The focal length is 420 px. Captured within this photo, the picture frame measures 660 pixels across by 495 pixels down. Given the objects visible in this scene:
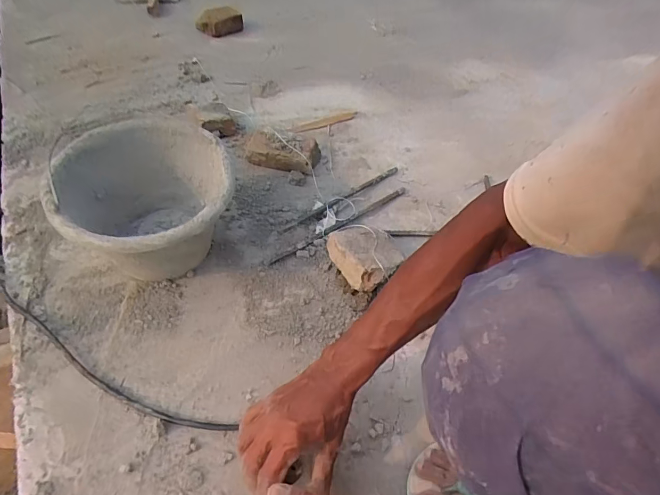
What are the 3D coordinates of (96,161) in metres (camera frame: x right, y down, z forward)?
(-0.384, -0.141, 0.696)

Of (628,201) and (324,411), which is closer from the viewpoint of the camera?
(628,201)

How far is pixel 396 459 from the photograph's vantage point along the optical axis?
540 mm

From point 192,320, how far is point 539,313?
56.3 cm

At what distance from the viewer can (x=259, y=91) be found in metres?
1.15

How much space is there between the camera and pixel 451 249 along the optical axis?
0.41m

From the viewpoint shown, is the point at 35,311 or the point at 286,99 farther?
the point at 286,99

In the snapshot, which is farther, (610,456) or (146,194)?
(146,194)

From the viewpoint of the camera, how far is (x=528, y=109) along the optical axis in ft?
3.56

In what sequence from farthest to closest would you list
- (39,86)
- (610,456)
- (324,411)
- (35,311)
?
(39,86) > (35,311) > (324,411) > (610,456)

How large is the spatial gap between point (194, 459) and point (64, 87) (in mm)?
1043

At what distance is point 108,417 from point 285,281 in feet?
1.02

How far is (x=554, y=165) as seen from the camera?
1.045 ft

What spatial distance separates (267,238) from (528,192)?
506 mm

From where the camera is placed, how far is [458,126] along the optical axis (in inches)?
40.52

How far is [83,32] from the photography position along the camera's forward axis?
1.29m

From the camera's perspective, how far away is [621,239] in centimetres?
29.0

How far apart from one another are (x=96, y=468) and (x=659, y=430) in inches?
22.36

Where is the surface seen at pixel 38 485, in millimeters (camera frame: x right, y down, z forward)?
(-335, 273, 486)

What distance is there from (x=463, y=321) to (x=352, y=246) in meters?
0.49

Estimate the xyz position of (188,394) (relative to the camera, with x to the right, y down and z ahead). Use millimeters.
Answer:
(-190, 198, 569)

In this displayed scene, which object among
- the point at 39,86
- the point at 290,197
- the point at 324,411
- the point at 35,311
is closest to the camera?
the point at 324,411

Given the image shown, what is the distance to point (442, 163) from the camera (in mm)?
941
